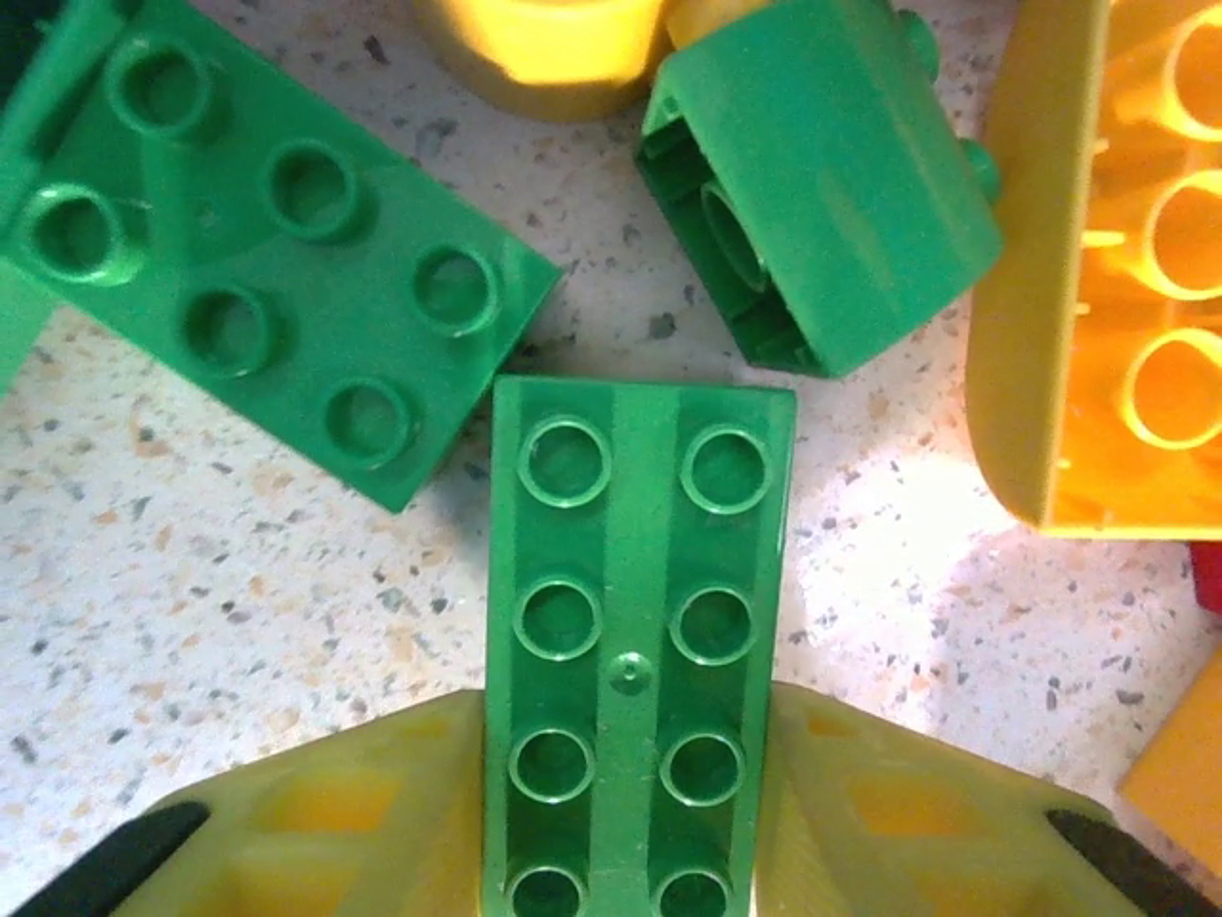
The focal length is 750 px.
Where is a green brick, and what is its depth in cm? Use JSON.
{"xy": [188, 199], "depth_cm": 7.2}
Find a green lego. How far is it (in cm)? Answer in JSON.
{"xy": [638, 495], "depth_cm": 7.7}
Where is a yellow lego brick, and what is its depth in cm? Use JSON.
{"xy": [1096, 314], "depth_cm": 8.0}
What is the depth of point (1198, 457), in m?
0.081
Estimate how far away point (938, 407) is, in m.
0.099
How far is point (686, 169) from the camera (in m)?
0.086
